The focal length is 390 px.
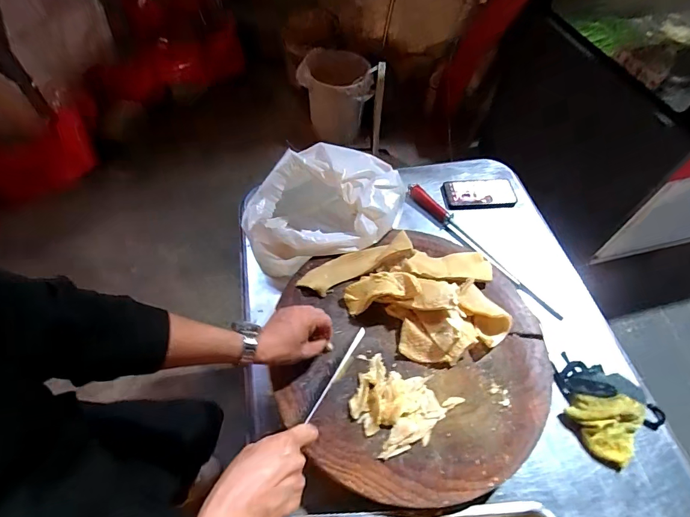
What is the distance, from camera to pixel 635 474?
627 millimetres

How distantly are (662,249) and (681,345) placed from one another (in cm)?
44.6

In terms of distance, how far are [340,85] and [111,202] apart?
1.376 metres

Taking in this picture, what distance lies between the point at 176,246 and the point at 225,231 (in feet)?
0.893

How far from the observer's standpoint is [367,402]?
1.952ft

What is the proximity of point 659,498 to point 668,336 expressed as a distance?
1467 mm

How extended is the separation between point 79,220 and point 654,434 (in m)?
2.429

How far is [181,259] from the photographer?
2033 millimetres

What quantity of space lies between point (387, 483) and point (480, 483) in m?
0.129

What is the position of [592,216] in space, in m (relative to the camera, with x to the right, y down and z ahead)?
(0.952, -0.162, 1.514)

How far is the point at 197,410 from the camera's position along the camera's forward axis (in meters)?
0.783

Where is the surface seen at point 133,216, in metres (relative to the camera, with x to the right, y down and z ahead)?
(-1.152, -0.227, 2.086)

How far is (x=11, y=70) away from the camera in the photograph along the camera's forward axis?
5.397 ft

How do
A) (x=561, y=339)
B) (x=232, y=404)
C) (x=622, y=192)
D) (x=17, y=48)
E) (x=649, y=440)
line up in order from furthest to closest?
(x=17, y=48) → (x=622, y=192) → (x=232, y=404) → (x=561, y=339) → (x=649, y=440)

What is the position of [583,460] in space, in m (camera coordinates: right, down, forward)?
(0.387, 0.329, 0.639)

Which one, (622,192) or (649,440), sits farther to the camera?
(622,192)

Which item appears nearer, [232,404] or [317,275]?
[317,275]

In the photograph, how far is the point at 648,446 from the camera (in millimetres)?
648

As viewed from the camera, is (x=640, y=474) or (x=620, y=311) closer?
(x=640, y=474)

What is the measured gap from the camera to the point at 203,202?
2.144m

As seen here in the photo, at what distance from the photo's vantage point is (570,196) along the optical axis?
5.123ft

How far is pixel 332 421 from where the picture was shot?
58.1 cm

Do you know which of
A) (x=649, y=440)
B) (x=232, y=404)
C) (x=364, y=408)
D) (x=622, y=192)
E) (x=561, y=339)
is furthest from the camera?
(x=622, y=192)
